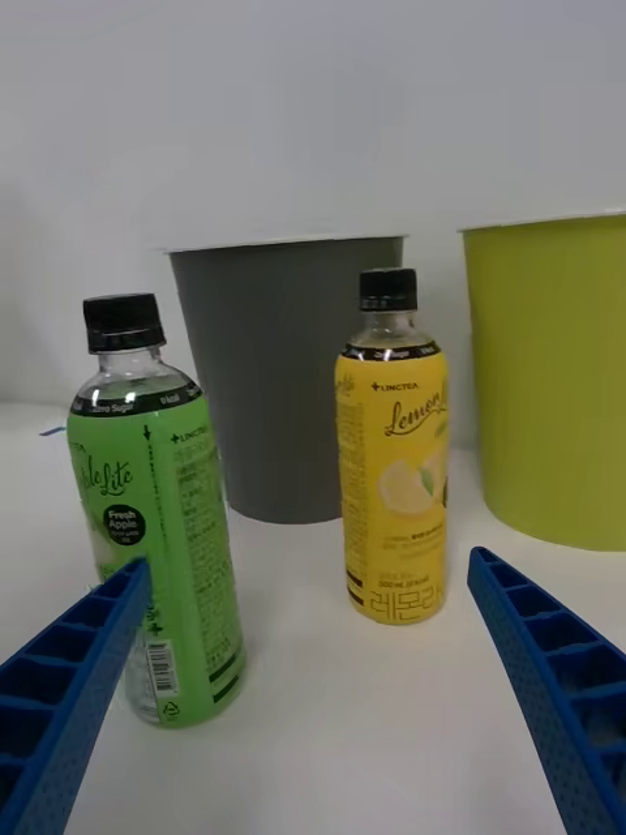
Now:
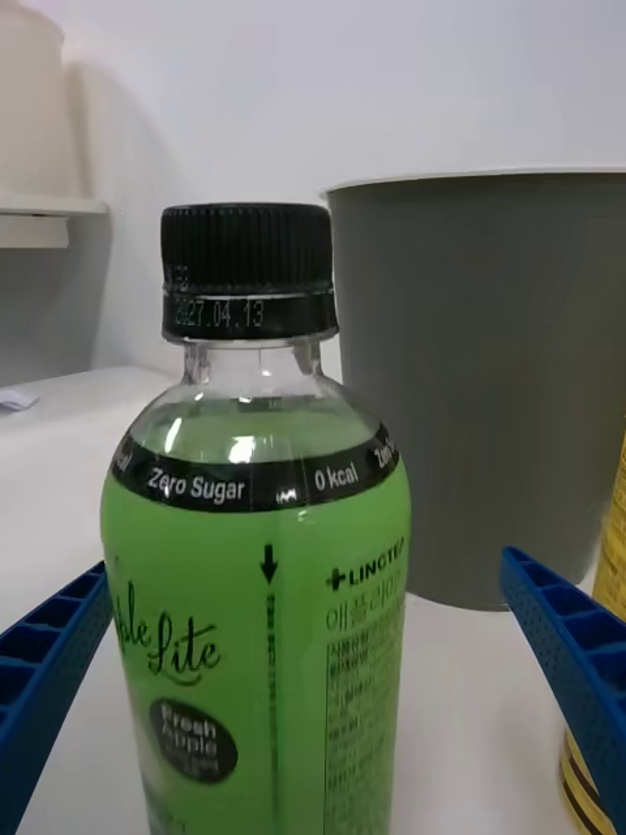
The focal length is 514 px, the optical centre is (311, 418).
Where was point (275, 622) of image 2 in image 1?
[153, 458]
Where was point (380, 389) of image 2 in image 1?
[222, 381]
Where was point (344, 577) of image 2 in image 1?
[178, 437]
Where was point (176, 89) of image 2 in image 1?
[30, 151]
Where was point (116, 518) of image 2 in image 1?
[79, 430]
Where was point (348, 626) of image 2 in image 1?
[184, 460]
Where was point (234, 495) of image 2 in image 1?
[129, 408]
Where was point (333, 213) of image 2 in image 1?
[174, 266]
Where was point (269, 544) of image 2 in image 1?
[145, 424]
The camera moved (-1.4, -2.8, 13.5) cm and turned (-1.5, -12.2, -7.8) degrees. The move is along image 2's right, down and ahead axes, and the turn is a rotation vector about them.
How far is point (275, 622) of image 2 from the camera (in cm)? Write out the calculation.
Same point in image 1: (153, 458)
Lens distortion: small
With the camera's turn undone = (153, 458) rotated by (1.5, 12.2, 7.8) degrees = (264, 429)
Parallax in y = 429 − 622 = -193 px
Pixels from centre = 429 − 418 = 11 px
Depth = (focal length × move down − pixels from centre × move ahead) ÷ parallax = (514 × (-2.8) − 11 × 13.5) ÷ (-193) = (-1439.2 − 148.5) ÷ (-193) = -1587.7 ÷ (-193) = 8.2 cm
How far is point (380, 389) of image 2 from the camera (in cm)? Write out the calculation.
Same point in image 1: (222, 381)
Lens distortion: small
With the camera's turn undone = (222, 381) rotated by (1.5, 12.2, 7.8) degrees = (339, 364)
Parallax in x = 339 − 380 = -41 px
Pixels from centre = 339 − 311 = 28 px
Depth = (focal length × move right − pixels from centre × move ahead) ÷ parallax = (514 × (-1.4) − 28 × 13.5) ÷ (-41) = (-719.6 − 378) ÷ (-41) = -1097.6 ÷ (-41) = 26.8 cm
